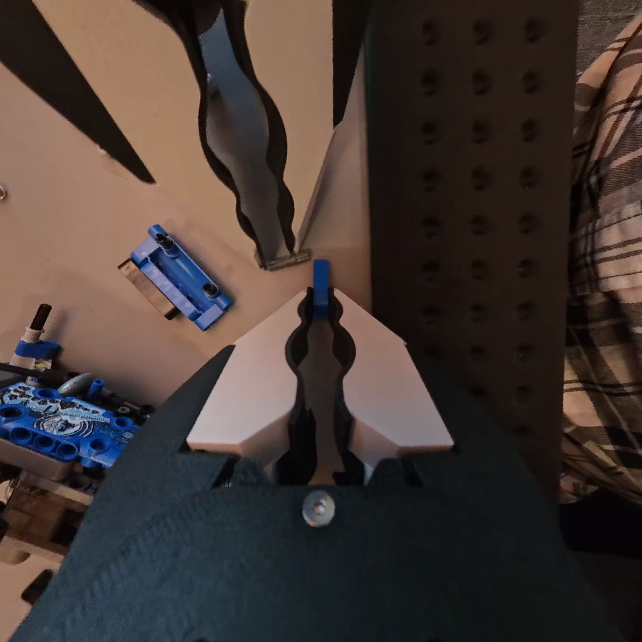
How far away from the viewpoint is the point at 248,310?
158 mm

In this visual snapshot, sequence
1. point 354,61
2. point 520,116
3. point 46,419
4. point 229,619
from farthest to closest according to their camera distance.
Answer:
point 520,116, point 46,419, point 354,61, point 229,619

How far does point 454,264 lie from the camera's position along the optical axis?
0.136 m

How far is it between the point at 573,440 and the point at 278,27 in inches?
9.79

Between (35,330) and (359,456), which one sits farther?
(35,330)

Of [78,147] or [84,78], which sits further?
[78,147]

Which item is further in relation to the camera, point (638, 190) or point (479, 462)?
point (638, 190)

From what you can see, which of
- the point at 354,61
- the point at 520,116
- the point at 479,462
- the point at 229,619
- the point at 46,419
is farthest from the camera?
the point at 520,116

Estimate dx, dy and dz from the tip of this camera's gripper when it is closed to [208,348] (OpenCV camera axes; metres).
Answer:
(-0.067, 0.032, 0.008)

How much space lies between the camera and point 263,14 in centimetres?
6.7

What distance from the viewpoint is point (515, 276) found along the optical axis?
137mm

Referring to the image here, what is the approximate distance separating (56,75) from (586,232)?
8.18 inches

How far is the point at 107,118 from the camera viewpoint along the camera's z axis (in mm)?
72

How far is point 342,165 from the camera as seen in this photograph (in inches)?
5.91

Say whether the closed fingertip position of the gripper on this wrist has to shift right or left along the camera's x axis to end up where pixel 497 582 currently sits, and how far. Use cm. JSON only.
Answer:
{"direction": "right", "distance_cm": 2.7}

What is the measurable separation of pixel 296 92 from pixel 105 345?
0.165 metres

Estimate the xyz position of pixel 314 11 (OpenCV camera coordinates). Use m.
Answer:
(-0.002, -0.080, 0.070)

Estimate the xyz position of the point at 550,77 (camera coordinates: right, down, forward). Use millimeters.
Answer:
(109, -115, 128)

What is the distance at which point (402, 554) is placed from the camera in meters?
0.044

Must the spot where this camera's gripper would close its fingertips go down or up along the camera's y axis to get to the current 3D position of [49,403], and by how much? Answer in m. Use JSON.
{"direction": "down", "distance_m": 0.050}

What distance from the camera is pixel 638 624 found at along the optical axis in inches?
10.41

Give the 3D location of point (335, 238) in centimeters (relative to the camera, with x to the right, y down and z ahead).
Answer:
(0.8, -4.7, 15.4)

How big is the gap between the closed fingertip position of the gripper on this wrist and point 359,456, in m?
0.095

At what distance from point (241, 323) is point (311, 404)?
0.064m

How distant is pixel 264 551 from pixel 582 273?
0.183 m

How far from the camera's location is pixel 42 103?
145 millimetres
